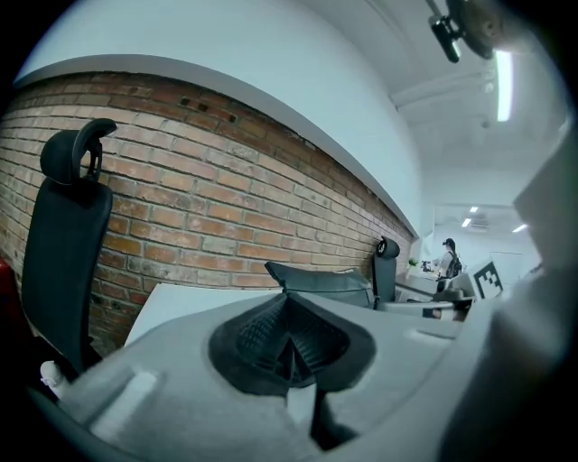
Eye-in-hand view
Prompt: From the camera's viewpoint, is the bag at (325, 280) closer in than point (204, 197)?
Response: Yes.

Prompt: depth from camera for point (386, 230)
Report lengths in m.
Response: 1.163m.

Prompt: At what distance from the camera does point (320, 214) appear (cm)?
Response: 66.4cm.

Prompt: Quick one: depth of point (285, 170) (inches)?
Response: 21.4in.

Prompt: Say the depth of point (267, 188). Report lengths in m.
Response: 0.509m.

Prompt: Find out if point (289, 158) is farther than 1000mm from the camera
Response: No.

